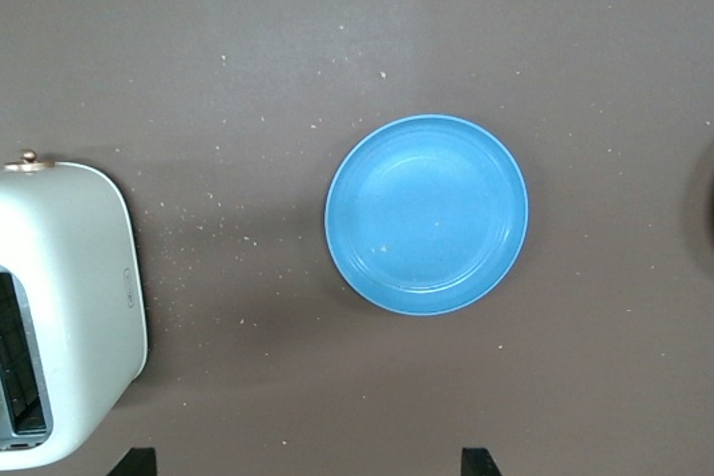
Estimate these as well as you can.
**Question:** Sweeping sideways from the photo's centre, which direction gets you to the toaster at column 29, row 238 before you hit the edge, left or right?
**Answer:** Left

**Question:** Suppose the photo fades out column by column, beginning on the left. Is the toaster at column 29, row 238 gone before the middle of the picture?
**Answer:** Yes

